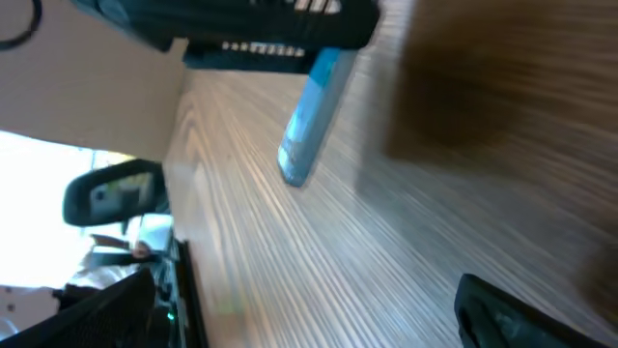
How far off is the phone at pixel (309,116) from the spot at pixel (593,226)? 9.8 cm
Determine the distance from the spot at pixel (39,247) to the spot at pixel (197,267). 283.3 cm
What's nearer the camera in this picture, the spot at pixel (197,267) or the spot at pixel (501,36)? the spot at pixel (501,36)
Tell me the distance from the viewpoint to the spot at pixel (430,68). 15.6 cm
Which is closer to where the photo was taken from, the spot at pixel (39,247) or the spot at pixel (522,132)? the spot at pixel (522,132)
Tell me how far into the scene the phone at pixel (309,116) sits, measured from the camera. 11.8 cm
